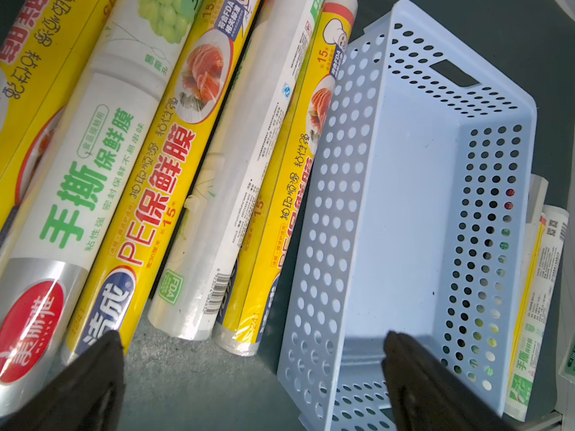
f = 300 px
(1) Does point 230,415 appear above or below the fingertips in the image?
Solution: below
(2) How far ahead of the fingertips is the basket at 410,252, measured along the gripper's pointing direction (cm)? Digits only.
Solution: 22.9
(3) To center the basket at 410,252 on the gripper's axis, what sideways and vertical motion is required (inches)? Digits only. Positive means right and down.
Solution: (7.4, 5.9)
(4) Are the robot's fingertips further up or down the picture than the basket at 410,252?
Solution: down
